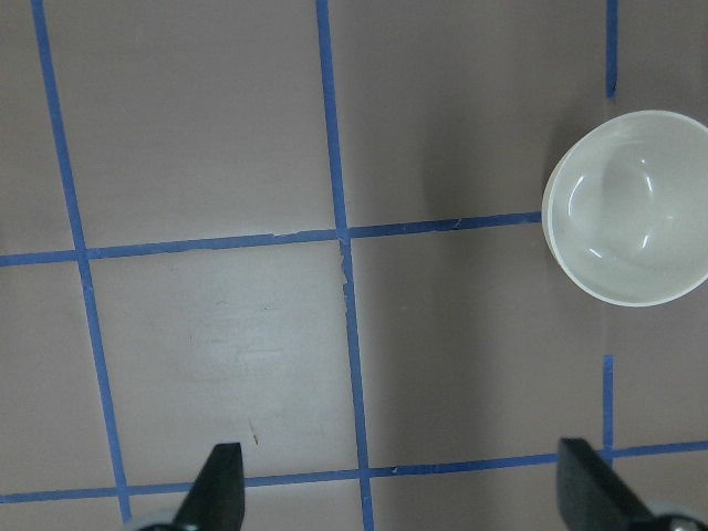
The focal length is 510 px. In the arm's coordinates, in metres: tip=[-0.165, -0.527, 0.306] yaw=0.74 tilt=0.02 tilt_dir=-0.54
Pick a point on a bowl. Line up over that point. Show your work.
Bowl: at (625, 196)
Going straight down, the gripper lands at: (371, 285)
Error right in the picture ≈ 0.229 m
Error up in the picture ≈ 0.076 m
Picture right, in the arm's axes = (cos(yaw), sin(yaw)) = (cos(0.74), sin(0.74)) = (0.738, 0.674)
Picture up, in the arm's axes = (-sin(yaw), cos(yaw)) = (-0.674, 0.738)
Move = error right × picture right + error up × picture up = 0.229 × (0.738, 0.674) + 0.076 × (-0.674, 0.738) = (0.118, 0.210) m
Target = tip + move = (-0.165, -0.527) + (0.118, 0.210) = (-0.047, -0.317) m
Distance to move = √(0.118² + 0.210²) = 0.241 m
Lined up before the move (within 0.02 m)? 0.241 ≥ 0.02, so no
